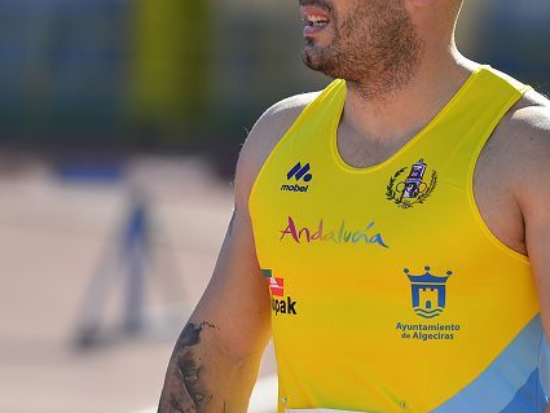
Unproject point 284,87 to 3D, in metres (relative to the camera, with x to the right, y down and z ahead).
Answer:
(0.16, -2.03, 36.06)

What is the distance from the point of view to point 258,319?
4213 millimetres

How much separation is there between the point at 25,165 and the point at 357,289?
81.4 feet

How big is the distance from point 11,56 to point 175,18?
4.65 m

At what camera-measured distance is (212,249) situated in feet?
64.4

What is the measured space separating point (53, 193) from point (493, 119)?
21377mm

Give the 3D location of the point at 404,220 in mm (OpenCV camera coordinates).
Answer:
(229, 25, 3718)

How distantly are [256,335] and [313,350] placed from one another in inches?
16.6

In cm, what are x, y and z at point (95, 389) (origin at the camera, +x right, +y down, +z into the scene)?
(-105, 107, 1246)

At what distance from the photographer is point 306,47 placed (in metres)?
3.89

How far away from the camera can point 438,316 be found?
369 centimetres

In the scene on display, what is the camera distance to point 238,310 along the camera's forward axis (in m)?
4.19

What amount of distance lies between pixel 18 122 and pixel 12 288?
20.3 m

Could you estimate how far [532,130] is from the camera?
373 cm

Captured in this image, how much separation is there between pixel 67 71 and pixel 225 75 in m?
3.98

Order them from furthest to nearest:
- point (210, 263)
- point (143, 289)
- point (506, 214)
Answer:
point (210, 263) > point (143, 289) > point (506, 214)

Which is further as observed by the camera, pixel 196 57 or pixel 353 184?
pixel 196 57

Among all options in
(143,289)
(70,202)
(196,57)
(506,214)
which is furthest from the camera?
(196,57)

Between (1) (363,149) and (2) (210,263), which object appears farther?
(2) (210,263)

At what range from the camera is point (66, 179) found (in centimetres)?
2683

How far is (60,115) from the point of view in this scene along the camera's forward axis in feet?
123

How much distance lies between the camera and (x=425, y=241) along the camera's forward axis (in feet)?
12.1

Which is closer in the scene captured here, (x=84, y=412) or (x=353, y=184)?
(x=353, y=184)
